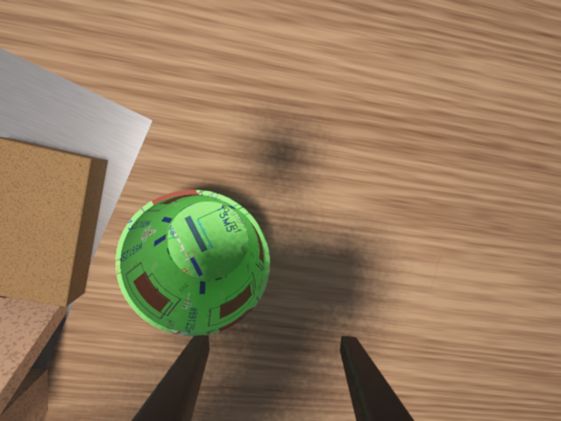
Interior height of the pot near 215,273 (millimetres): 73
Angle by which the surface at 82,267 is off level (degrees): 90
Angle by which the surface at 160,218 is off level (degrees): 79
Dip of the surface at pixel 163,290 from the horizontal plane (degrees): 80
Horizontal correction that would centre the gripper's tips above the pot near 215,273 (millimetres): 46
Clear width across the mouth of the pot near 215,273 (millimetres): 97
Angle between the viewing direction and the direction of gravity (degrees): 9
